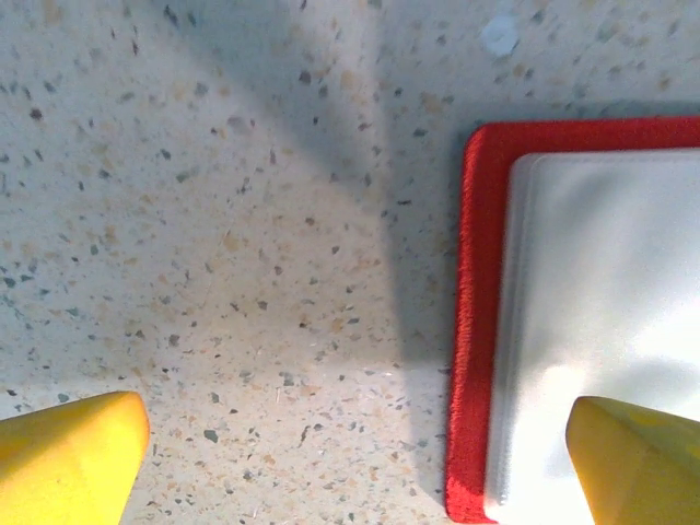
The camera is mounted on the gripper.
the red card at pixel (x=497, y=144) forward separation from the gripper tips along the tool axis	2.4 cm
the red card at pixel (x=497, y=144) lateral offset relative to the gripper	right: 2.9 cm
